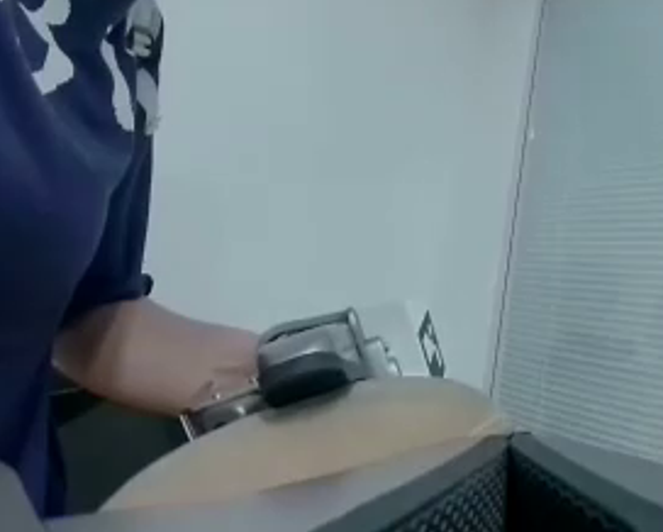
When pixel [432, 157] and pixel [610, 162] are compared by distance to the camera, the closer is pixel [610, 162].
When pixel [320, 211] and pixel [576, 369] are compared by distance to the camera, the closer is pixel [576, 369].
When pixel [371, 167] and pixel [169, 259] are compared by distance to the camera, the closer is pixel [169, 259].
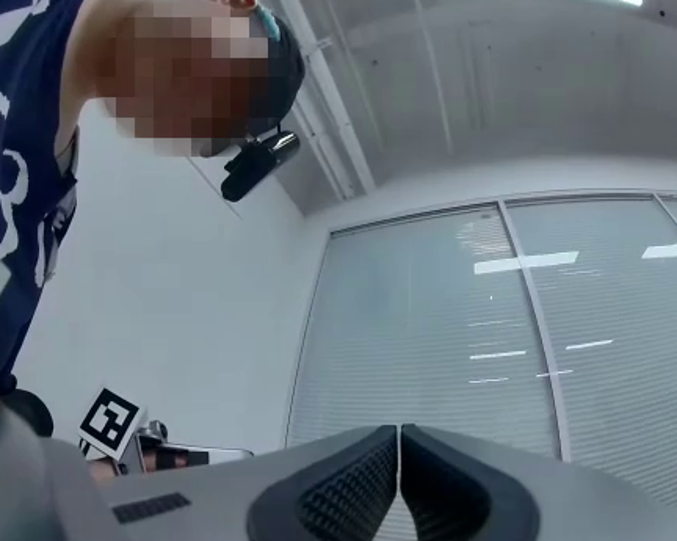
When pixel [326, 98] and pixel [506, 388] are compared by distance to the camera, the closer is pixel [506, 388].
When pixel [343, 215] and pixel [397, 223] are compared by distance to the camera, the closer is pixel [397, 223].
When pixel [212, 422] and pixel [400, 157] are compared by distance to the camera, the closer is pixel [212, 422].
